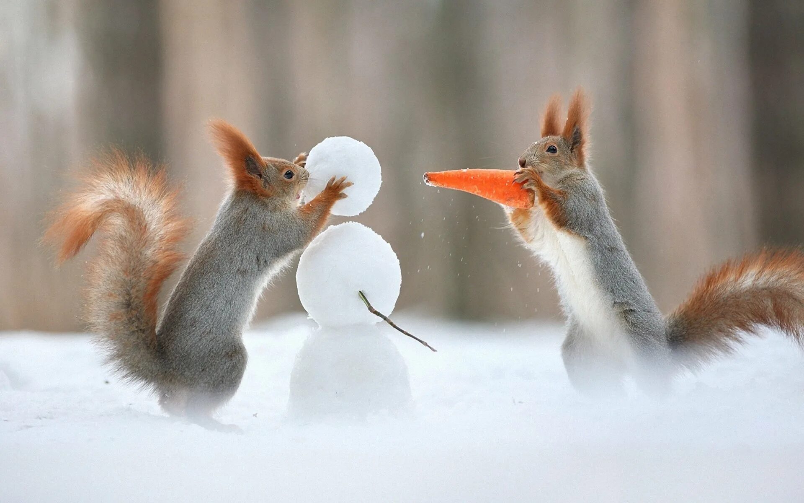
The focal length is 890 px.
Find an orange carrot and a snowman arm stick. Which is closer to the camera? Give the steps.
Orange carrot: at (484, 185), depth ≈ 72.5 cm
Snowman arm stick: at (391, 322), depth ≈ 64.5 cm
Comparison: 64.5 < 72.5
Closer to the camera: snowman arm stick
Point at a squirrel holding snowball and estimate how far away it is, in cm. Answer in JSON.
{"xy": [209, 275], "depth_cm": 67.6}
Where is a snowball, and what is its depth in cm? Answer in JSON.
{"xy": [347, 373], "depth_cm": 63.4}
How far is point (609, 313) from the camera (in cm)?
69.4
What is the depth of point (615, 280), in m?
0.700
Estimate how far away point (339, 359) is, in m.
0.640
